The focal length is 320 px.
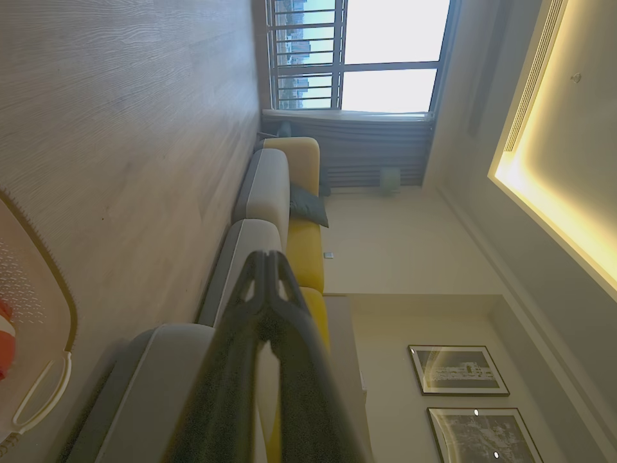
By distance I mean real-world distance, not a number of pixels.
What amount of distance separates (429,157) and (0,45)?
4.580 metres

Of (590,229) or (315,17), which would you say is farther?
(315,17)

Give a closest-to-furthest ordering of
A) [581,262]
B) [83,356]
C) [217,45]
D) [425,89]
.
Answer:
[83,356], [217,45], [581,262], [425,89]

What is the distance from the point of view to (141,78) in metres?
0.927

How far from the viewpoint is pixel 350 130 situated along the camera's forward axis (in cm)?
408.6

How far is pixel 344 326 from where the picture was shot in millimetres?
2531

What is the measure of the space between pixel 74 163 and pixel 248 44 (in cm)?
275.4

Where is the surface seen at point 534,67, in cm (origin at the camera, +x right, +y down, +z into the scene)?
(218.9, -159.4, 315.8)

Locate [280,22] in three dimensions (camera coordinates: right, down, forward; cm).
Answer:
(-32.8, -243.1, 353.0)

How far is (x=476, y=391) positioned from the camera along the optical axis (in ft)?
8.323

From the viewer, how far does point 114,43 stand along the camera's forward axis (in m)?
0.780

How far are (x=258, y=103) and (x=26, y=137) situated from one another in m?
3.259

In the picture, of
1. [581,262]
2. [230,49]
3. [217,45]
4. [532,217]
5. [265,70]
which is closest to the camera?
[217,45]

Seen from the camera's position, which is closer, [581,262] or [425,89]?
[581,262]

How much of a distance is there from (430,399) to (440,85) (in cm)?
362.0

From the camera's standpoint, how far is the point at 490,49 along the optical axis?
3796mm

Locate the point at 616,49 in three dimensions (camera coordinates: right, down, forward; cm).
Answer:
(239.8, -142.1, 250.8)

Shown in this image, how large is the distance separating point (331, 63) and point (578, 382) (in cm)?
389.1

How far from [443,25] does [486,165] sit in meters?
1.845

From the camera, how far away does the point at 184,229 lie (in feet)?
4.241

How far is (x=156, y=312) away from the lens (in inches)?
40.35

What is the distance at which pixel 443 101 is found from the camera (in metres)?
4.100

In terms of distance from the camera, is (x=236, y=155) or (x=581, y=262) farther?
(x=581, y=262)
